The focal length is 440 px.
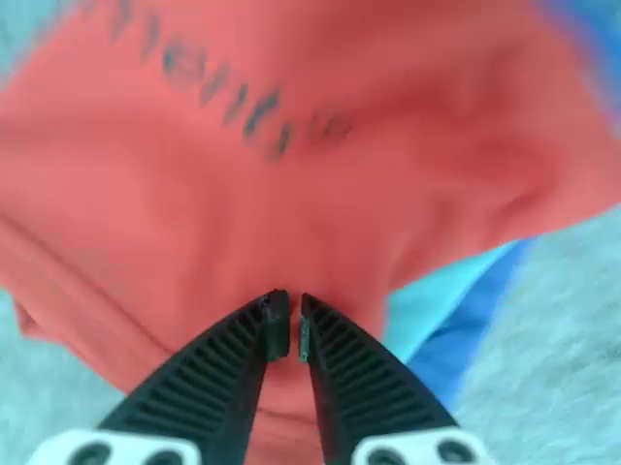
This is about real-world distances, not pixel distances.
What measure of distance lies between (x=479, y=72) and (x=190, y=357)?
0.13 meters

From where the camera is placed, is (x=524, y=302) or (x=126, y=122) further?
(x=524, y=302)

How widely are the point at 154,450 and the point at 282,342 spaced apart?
0.183ft

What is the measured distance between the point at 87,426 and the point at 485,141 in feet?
0.81

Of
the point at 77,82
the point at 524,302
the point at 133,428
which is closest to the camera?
the point at 133,428

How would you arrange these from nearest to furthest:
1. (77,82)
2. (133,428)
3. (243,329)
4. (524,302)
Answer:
1. (133,428)
2. (243,329)
3. (77,82)
4. (524,302)

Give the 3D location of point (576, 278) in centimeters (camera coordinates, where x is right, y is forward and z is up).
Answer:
(12.0, 20.5, -2.1)

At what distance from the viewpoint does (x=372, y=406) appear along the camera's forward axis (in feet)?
0.29

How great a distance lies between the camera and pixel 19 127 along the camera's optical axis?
142 mm

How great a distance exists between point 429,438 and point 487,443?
200 millimetres

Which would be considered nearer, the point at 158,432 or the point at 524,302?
the point at 158,432

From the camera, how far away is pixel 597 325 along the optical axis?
0.21 meters

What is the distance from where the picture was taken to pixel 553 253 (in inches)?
7.89

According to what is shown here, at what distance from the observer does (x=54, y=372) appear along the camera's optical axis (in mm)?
226

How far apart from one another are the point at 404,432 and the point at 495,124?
11.5 cm

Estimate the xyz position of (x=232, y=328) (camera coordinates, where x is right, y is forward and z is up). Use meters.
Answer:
(-0.023, 0.114, -0.025)

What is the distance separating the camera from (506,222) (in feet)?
0.51

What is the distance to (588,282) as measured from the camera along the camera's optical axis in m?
0.21

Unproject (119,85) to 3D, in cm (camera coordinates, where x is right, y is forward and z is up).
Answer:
(-6.4, 14.1, 4.7)

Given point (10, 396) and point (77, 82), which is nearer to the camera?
point (77, 82)

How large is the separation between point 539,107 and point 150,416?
0.15 meters

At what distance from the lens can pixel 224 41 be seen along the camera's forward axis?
0.468 feet

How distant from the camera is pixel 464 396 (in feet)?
0.76
